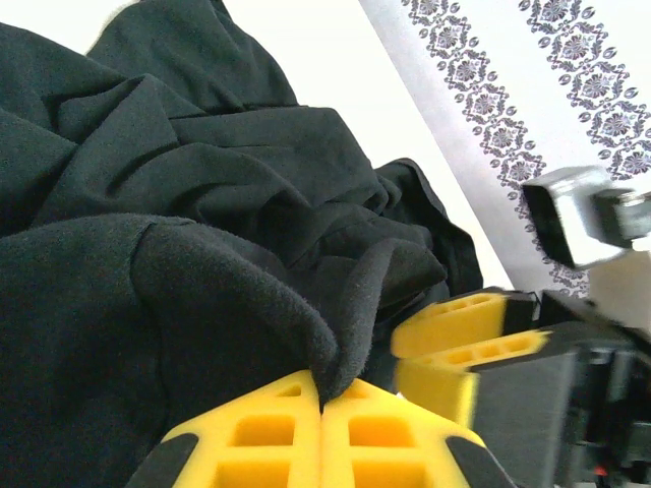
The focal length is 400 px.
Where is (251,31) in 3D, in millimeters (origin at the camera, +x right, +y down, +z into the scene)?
(-63, -205, 375)

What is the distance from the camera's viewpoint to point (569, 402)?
5.89 inches

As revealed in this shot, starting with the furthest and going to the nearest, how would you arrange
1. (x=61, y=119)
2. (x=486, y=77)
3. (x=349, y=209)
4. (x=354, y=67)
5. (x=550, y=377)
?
(x=486, y=77) > (x=354, y=67) > (x=349, y=209) > (x=61, y=119) > (x=550, y=377)

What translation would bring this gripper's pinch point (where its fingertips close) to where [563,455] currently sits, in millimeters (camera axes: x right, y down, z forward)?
(94, 47, 60)

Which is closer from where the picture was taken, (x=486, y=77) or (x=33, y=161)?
(x=33, y=161)

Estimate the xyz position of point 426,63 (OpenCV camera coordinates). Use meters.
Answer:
(0.176, -0.300, 0.648)

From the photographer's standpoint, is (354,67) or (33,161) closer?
(33,161)

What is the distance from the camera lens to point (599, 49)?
523 millimetres

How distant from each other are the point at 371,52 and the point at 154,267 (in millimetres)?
557

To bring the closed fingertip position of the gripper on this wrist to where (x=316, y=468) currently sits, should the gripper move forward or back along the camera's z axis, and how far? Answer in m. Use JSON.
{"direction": "back", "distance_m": 0.037}

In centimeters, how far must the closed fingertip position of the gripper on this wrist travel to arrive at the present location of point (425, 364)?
8.8

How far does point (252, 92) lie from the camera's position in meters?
0.304

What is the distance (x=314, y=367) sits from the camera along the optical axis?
0.079 metres

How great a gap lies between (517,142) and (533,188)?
1.633 feet

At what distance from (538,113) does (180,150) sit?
56.8 cm

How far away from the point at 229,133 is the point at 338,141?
0.272 ft

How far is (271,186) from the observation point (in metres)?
0.232

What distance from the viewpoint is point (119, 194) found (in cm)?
16.8

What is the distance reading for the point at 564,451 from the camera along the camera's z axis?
15.3 cm

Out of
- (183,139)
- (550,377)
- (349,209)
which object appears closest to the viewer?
(550,377)

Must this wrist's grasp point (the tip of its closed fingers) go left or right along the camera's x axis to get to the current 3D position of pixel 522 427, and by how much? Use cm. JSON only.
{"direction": "right", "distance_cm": 7.6}

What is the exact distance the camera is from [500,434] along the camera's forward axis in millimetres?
151

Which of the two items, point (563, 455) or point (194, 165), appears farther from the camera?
point (194, 165)

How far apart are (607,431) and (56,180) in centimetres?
23.6

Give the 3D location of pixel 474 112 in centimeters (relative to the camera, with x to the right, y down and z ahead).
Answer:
(24.7, -21.4, 63.2)

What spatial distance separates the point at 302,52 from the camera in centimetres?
42.8

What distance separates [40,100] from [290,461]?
0.678 ft
